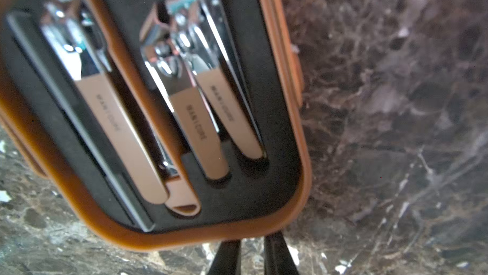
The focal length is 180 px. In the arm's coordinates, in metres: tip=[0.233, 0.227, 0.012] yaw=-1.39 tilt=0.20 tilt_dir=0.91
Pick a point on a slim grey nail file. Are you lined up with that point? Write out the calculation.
Slim grey nail file: at (48, 67)
Spot straight below the gripper: (253, 225)
Offset right in the image ≈ -0.068 m
Offset up in the image ≈ 0.077 m
Image right, in the arm's axes = (cos(yaw), sin(yaw)) = (cos(-1.39), sin(-1.39)) = (0.180, -0.984)
Image up, in the arm's axes = (-sin(yaw), cos(yaw)) = (0.984, 0.180)
Move = offset right * image right + offset up * image up = -0.068 * (0.180, -0.984) + 0.077 * (0.984, 0.180) = (0.064, 0.081) m
Target = tip + move = (0.233, 0.227) + (0.064, 0.081) = (0.297, 0.308) m
Length of the move = sqrt(0.064^2 + 0.081^2) = 0.103 m
Lined up (within 0.02 m)? 0.103 >= 0.02, so no
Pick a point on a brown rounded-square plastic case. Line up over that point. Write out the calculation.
Brown rounded-square plastic case: at (48, 161)
Spot straight below the gripper: (253, 225)
Offset right in the image ≈ -0.085 m
Offset up in the image ≈ 0.041 m
Image right, in the arm's axes = (cos(yaw), sin(yaw)) = (cos(-1.39), sin(-1.39)) = (0.180, -0.984)
Image up, in the arm's axes = (-sin(yaw), cos(yaw)) = (0.984, 0.180)
Move = offset right * image right + offset up * image up = -0.085 * (0.180, -0.984) + 0.041 * (0.984, 0.180) = (0.025, 0.091) m
Target = tip + move = (0.233, 0.227) + (0.025, 0.091) = (0.258, 0.318) m
Length of the move = sqrt(0.025^2 + 0.091^2) = 0.094 m
Lined up before the move (within 0.02 m)? 0.094 >= 0.02, so no
